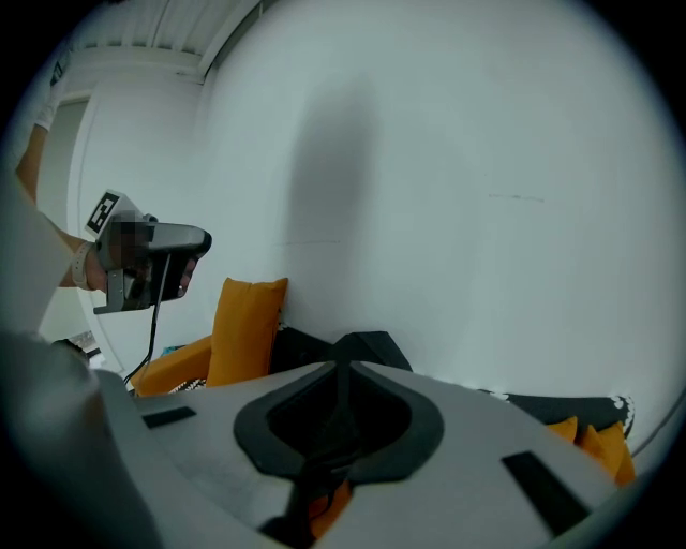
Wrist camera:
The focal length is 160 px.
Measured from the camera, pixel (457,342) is 26.1 centimetres away.
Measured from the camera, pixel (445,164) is 21.1 centimetres away.
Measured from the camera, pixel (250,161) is 49.0 centimetres away.
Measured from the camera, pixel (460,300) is 24.7 centimetres away.
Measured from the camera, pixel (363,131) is 26.9 centimetres away.
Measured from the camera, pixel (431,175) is 22.9 centimetres away.
